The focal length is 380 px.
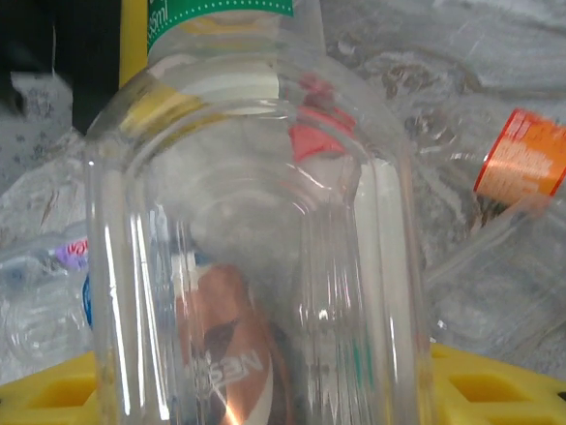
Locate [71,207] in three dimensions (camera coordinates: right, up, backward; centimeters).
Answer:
(-25.2, 0.6, -44.1)

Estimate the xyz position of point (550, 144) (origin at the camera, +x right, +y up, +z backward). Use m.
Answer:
(0.156, 0.040, -0.222)

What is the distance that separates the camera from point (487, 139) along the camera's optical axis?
237 mm

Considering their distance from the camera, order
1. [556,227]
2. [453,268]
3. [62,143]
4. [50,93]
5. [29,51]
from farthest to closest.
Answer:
[50,93] > [62,143] > [453,268] > [556,227] > [29,51]

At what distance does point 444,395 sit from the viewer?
0.064 meters

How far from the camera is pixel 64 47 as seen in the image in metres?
0.135

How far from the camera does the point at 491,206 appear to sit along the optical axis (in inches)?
10.61

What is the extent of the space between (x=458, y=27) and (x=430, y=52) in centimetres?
4.3

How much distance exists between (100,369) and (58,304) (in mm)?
320

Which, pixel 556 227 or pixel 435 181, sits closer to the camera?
pixel 556 227

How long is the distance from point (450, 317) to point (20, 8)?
259mm

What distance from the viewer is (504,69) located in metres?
0.333

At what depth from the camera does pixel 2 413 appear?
5.9cm

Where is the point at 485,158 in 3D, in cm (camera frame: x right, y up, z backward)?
(12.6, 3.4, -23.7)

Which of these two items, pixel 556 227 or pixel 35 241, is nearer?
pixel 556 227

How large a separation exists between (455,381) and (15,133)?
2.204ft

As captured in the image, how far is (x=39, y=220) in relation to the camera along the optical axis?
450 millimetres

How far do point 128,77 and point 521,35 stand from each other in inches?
14.37

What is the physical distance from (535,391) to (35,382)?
8.9 centimetres

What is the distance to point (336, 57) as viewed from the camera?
16.66 inches

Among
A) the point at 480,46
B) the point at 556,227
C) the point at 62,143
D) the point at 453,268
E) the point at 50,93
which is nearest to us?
the point at 556,227

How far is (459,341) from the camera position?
230 mm

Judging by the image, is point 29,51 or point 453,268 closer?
point 29,51
